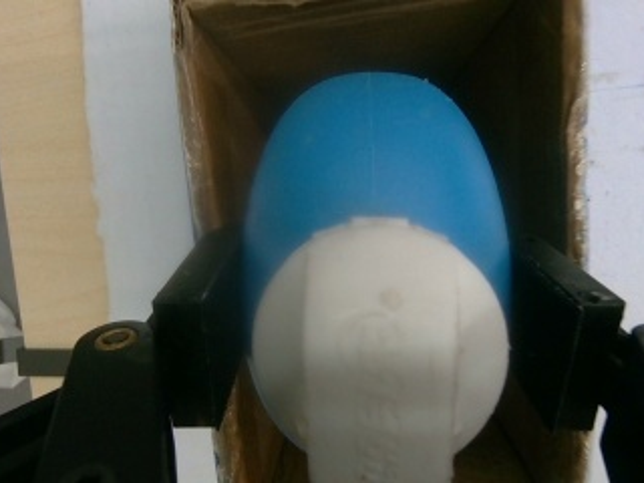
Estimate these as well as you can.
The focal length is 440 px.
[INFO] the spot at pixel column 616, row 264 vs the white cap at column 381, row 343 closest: the white cap at column 381, row 343
